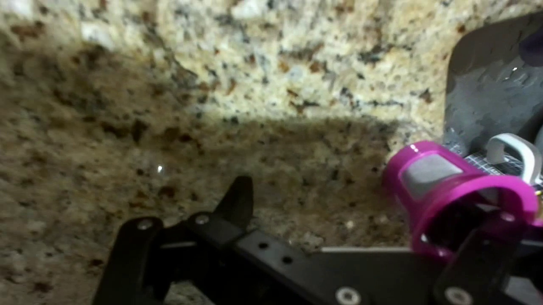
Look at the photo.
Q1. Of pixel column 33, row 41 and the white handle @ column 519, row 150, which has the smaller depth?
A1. Pixel column 33, row 41.

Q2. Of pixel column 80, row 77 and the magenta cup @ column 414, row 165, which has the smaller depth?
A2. Pixel column 80, row 77.

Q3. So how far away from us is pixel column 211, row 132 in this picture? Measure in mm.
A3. Around 137 mm.

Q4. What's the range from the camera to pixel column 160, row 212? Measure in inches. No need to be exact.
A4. Around 6 in.

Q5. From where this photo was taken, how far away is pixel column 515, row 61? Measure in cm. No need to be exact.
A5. Around 31 cm.

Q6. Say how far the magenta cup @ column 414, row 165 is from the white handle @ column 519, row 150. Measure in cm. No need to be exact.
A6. Around 24 cm.

